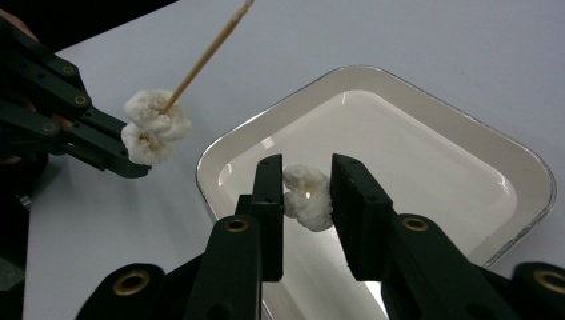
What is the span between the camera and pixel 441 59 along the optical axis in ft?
0.75

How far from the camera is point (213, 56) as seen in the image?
307 mm

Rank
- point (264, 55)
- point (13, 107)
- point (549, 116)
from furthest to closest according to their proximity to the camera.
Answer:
point (264, 55), point (549, 116), point (13, 107)

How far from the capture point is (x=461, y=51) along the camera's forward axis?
229 mm

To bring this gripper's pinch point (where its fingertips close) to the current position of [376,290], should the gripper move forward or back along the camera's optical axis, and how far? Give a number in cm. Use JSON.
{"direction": "forward", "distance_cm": 2.2}

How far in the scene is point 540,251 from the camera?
0.435 ft

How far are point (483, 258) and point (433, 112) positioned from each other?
90 mm

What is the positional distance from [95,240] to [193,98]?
141 millimetres

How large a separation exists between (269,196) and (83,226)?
185 mm

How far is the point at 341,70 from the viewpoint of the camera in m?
0.21

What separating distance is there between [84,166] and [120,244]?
9.6 cm

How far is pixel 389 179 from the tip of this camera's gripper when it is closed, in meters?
0.08

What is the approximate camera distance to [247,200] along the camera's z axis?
0.09 meters

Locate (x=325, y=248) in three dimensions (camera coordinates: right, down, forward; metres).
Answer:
(0.023, 0.047, 0.152)

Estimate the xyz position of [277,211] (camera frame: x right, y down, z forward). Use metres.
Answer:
(-0.001, 0.013, 0.074)

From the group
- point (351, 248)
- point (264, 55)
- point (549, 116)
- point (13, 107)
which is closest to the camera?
point (351, 248)

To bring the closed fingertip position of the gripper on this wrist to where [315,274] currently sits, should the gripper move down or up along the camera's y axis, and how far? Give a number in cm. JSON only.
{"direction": "down", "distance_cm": 5.1}

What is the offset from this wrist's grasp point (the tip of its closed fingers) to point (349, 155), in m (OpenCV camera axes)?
(0.035, -0.009, 0.075)

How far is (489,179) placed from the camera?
0.16 meters

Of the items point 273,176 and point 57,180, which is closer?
point 273,176

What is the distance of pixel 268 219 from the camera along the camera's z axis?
0.07 metres

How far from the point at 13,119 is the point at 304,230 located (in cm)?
15.2

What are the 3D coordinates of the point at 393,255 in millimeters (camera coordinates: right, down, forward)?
(26, 22, 66)

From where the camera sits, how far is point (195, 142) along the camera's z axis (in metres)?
0.23

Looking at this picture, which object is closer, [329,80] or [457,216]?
[457,216]

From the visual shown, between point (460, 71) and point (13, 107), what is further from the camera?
point (460, 71)

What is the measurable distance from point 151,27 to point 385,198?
42.3cm
